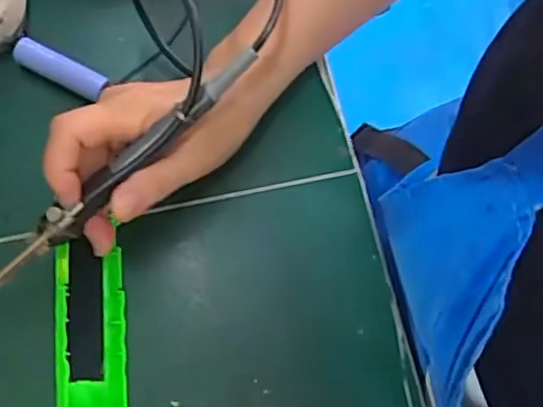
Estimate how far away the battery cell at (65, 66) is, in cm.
41.9
